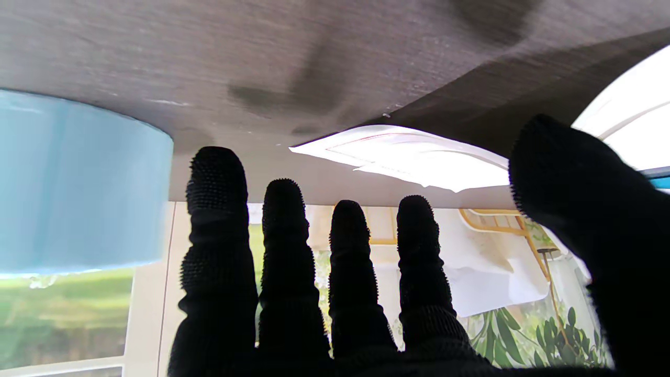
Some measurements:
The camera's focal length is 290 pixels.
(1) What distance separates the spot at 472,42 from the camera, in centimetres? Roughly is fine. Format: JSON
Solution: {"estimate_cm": 8}
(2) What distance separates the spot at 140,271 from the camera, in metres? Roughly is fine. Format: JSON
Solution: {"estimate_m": 0.41}
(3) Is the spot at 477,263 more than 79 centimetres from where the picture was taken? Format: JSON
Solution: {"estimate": false}
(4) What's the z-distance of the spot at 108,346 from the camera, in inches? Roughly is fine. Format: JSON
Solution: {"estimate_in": 15}
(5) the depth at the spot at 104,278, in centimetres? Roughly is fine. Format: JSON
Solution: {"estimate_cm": 39}
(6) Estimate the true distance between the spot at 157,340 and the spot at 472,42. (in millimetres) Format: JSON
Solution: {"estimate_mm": 495}
